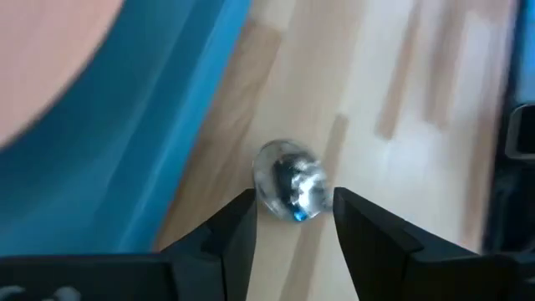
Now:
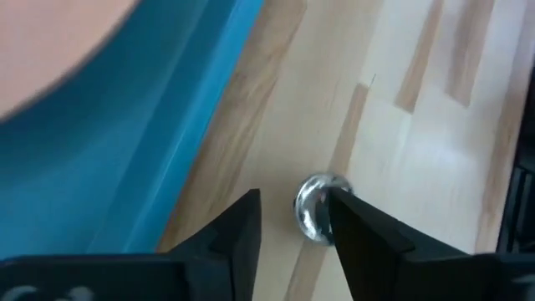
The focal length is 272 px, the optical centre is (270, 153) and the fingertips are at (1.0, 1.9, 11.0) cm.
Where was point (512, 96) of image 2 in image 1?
[484, 119]
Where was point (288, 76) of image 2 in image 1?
[266, 110]
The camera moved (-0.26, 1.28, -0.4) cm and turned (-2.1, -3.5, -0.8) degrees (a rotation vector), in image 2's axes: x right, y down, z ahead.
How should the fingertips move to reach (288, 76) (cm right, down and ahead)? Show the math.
Same point in image 1: (266, 110)
Lens distortion: small
Without the rotation = (266, 110) rotated by (2.1, 3.5, 0.8) degrees = (283, 100)
Parallax in y = 100 − 76 = 24 px
Pixels from centre = 100 − 153 = -53 px
Depth = (focal length × move down − pixels from centre × move ahead) / parallax = (272 × 1.28 − (-53) × (-0.4)) / 24 = (348.16 − 21.2) / 24 = 326.96 / 24 = 13.6 cm
Right of the camera = (x − centre x) × depth / focal length = (288 − 270) × 13.6 / 272 = 0.9 cm
Down from the camera = (y − centre y) × depth / focal length = (76 − 153) × 13.6 / 272 = -3.9 cm
From the fingertips = (right, down, depth) − fingertips = (0.9, -3.9, 13.6) − (1.0, 1.9, 11.0) = (-0.1, -5.8, 2.6) cm
Between the fingers? no
